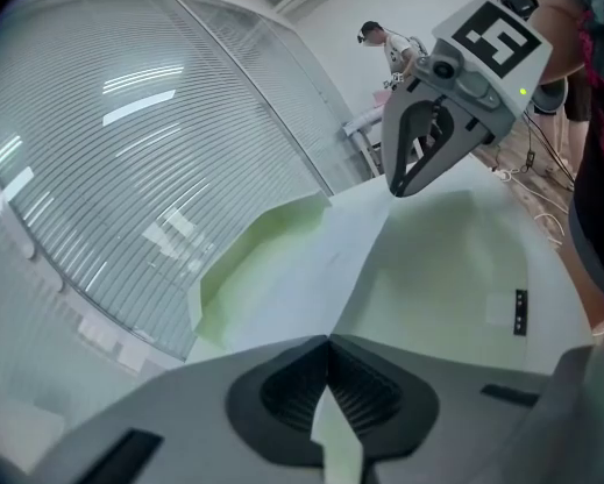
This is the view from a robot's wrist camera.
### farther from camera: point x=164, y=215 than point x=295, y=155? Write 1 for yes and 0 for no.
0

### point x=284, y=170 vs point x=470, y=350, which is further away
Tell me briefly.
Point x=284, y=170, by depth.

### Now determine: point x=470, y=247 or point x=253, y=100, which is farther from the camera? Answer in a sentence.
The more distant is point x=253, y=100.

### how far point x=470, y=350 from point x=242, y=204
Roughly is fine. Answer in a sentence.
I'd say 0.62m.

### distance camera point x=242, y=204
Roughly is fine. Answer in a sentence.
The depth is 0.57m.

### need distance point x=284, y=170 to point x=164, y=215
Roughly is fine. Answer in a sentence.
They're about 0.54m apart.

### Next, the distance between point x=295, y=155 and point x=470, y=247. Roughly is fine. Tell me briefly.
About 0.89m.

